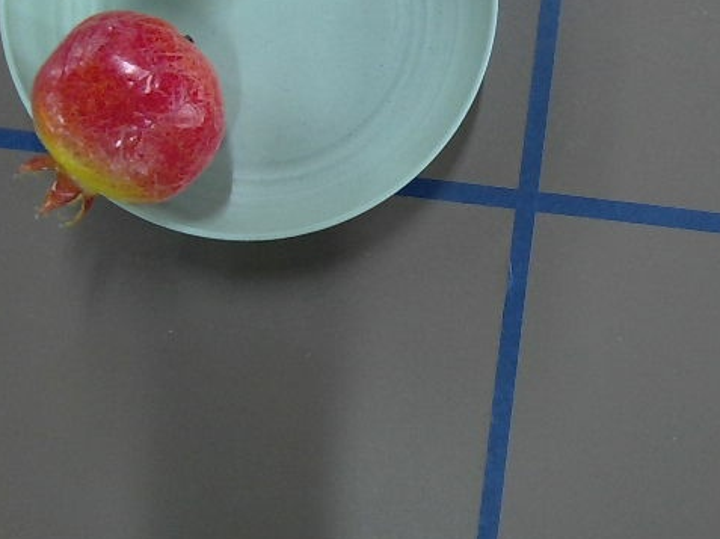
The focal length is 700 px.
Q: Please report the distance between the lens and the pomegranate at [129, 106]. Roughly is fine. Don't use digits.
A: two hundred seventy-seven millimetres
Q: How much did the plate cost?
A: The photo can't tell me what the plate cost.
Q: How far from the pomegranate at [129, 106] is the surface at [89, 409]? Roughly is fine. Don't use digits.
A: one hundred sixty-three millimetres
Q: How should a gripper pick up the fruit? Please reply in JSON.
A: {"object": "pomegranate", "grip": "around the rounded sides", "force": "gentle but firm", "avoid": "the pointed crown"}
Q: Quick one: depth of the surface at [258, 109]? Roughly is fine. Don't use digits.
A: three hundred forty-eight millimetres
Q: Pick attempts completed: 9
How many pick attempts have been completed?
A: 9 pick attempts
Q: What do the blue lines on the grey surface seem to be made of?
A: They look like strips of adhesive tape.
